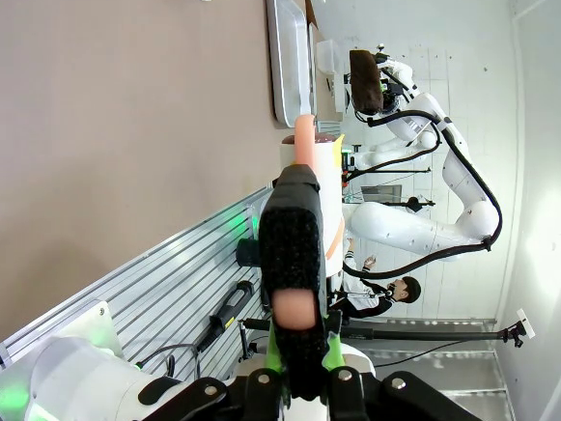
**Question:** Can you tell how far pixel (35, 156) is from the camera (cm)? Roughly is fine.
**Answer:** 23

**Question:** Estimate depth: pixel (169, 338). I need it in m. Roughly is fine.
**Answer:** 0.63

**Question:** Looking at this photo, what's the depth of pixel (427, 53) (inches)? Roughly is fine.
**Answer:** 139

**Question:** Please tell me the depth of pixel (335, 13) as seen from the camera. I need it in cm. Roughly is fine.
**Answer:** 374

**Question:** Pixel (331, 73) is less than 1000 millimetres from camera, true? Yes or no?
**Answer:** No.

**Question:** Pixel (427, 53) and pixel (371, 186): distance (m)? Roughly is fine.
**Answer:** 1.89

